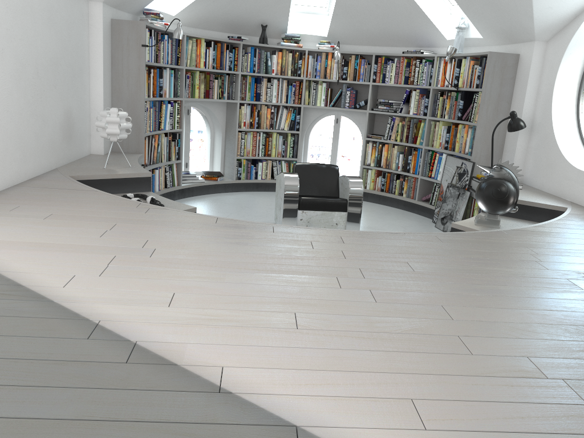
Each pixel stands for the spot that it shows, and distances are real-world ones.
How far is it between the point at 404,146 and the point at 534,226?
3607mm

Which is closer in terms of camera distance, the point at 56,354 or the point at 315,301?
the point at 56,354

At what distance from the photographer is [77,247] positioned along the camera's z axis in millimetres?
2431

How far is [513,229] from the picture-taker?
3440mm

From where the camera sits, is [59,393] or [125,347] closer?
[59,393]

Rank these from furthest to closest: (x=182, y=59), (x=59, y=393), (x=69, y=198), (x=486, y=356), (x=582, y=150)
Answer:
(x=182, y=59) > (x=582, y=150) > (x=69, y=198) > (x=486, y=356) > (x=59, y=393)

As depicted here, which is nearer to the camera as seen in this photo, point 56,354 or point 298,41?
point 56,354

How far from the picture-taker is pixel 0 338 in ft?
5.15

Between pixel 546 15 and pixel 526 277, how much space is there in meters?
3.31

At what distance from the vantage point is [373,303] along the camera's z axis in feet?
6.72

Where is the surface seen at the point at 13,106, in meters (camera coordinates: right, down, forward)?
(-1.93, -0.67, 3.49)

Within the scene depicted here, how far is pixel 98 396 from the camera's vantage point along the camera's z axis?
52.4 inches

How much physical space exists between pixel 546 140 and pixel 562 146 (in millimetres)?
235

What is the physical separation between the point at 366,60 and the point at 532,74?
7.78 feet

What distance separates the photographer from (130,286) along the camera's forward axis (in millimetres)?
2036

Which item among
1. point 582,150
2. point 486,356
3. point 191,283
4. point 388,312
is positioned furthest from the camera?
point 582,150

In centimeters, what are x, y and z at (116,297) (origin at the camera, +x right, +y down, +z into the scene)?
(-67, 36, 192)

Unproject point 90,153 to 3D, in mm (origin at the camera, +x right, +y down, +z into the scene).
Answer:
(-2060, -514, 5180)

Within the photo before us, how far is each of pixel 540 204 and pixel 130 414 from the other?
4.14m

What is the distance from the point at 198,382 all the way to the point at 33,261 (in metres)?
1.20

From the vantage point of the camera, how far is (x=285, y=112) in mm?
7215

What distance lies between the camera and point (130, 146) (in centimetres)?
545

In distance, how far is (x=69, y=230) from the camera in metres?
2.68
